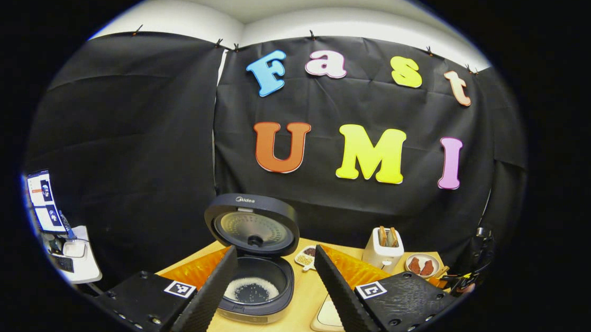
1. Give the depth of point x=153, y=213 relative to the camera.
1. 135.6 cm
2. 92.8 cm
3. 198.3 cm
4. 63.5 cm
4. 63.5 cm
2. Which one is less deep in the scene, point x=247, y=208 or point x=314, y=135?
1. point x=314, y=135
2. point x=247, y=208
2. point x=247, y=208
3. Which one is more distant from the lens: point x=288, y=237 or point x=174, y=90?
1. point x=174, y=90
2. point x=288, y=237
1. point x=174, y=90
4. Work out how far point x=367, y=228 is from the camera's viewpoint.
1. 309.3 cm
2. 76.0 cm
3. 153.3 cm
2. 76.0 cm
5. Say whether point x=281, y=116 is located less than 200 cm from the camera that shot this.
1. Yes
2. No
1. Yes
